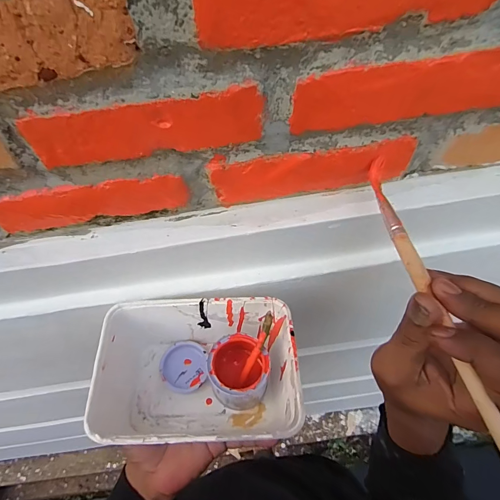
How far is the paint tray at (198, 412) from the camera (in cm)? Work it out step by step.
Opposite edges: (88, 391), (302, 385)
Real size ≈ 20.3 cm
Size in the image = √((302 - 88)² + (391 - 385)²) = 214 px
Focal length ≈ 330 px
Depth = focal length × real size / size in the image = 330 × 20.3 / 214 = 31.3 cm
